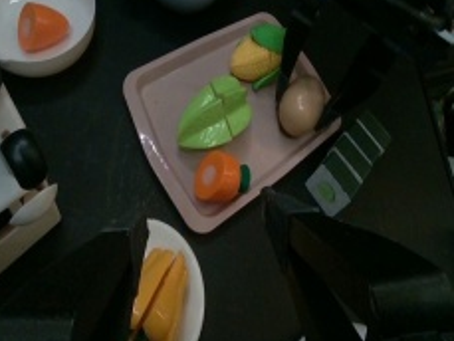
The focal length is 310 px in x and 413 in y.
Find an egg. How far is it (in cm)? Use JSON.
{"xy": [304, 108], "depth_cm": 30.9}
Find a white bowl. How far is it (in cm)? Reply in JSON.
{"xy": [4, 0], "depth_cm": 32.4}
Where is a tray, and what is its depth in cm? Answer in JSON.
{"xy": [161, 96], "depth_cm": 33.5}
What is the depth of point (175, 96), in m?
0.338
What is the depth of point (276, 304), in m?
0.276
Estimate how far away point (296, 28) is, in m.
0.260
